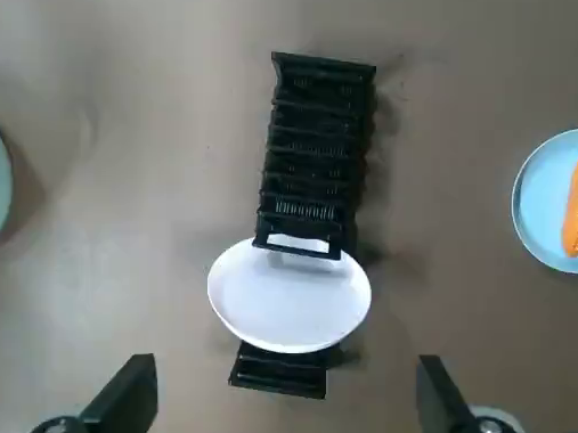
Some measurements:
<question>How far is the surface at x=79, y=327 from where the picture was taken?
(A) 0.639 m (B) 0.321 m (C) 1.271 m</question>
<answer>A</answer>
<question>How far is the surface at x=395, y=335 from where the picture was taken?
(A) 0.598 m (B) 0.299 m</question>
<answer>A</answer>
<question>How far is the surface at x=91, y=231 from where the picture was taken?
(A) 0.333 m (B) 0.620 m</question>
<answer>B</answer>
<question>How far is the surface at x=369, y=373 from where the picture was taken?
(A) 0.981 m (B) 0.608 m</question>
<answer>B</answer>
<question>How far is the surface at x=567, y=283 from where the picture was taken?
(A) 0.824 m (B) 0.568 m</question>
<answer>B</answer>
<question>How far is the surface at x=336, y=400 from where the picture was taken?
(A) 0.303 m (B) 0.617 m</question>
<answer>B</answer>
